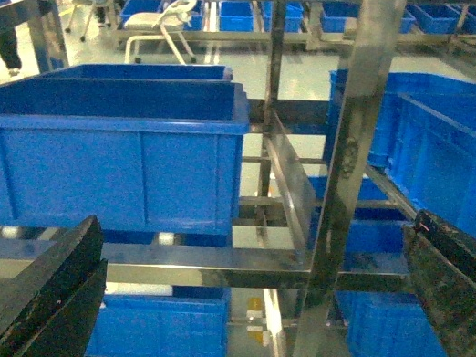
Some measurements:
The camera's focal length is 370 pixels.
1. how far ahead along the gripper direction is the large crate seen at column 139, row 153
About 13.0 in along the axis.
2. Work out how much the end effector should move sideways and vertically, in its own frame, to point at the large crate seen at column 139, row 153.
It's 4.6 in left and 7.1 in down in the gripper's frame.
